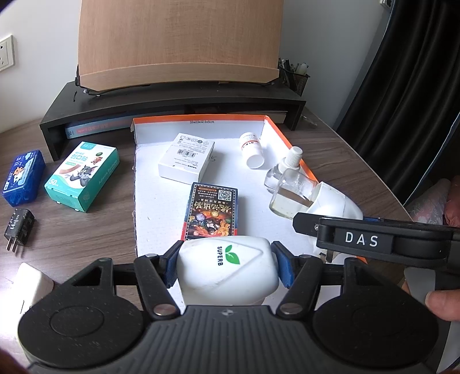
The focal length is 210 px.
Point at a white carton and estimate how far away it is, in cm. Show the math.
Location: (187, 159)
Opposite edges: (164, 152), (207, 164)
Apparent size = √((207 − 164)² + (164 − 152)²) = 45 px
True size ≈ 6.2 cm
Depth = focal length × true size / apparent size = 210 × 6.2 / 45 = 28.9 cm
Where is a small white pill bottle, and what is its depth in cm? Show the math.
Location: (251, 149)
Opposite edges: (241, 152), (261, 148)
Apparent size = √((261 − 241)² + (152 − 148)²) = 20 px
True size ≈ 3.1 cm
Depth = focal length × true size / apparent size = 210 × 3.1 / 20 = 32.5 cm
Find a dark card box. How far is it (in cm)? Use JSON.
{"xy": [213, 211], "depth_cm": 23.7}
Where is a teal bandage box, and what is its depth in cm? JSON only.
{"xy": [82, 175], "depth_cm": 22.6}
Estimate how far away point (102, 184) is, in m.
0.256
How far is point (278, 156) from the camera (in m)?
0.343
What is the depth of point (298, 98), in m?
0.394
